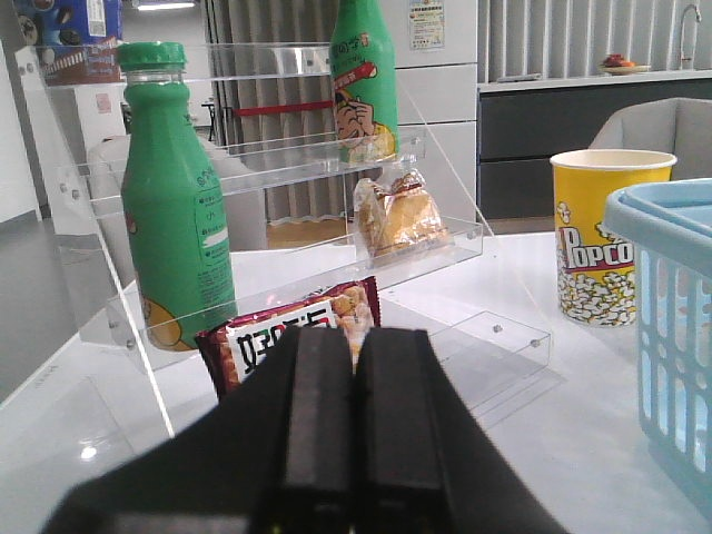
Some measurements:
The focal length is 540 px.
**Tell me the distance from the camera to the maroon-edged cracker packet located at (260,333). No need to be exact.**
36 centimeters.

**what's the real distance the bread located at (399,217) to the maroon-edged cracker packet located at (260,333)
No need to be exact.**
19 centimeters.

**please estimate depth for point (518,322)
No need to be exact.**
62 centimeters.

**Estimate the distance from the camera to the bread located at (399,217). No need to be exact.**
50 centimeters.

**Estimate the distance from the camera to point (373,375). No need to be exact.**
9 centimeters.

